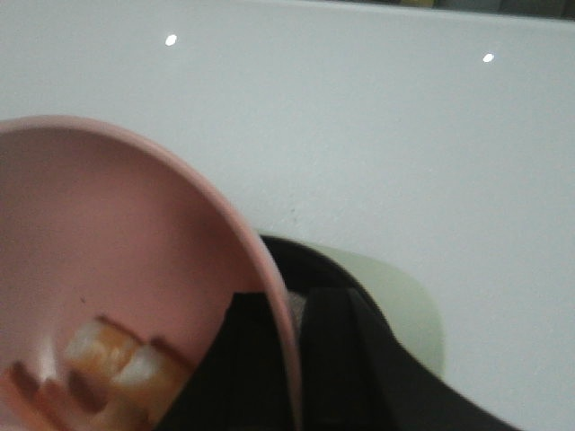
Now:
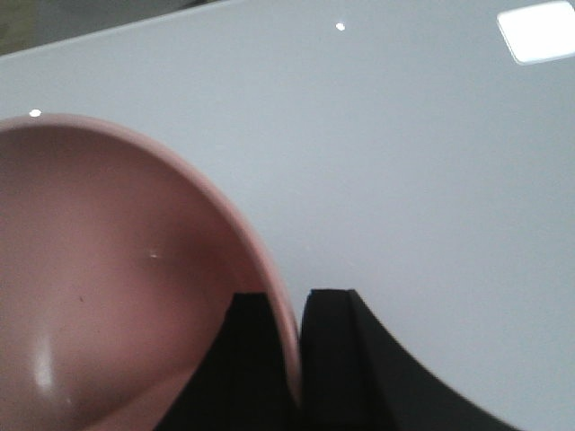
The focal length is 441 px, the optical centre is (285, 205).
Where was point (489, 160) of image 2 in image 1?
out of view
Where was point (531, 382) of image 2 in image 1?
out of view
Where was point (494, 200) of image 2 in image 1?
out of view
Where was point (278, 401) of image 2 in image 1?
on the gripper
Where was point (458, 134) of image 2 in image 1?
out of view
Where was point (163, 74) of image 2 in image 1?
[384, 86]
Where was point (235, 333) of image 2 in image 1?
on the gripper
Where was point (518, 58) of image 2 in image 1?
out of view
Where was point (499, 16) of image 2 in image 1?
out of view
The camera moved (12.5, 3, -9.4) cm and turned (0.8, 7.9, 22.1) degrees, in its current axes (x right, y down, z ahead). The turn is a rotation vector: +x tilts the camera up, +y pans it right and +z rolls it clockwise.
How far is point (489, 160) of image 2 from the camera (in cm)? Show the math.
In image 1: out of view, so can't triangulate
Depth ≈ 36.0 cm
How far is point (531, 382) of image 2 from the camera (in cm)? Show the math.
In image 1: out of view, so can't triangulate
Depth ≈ 27.7 cm
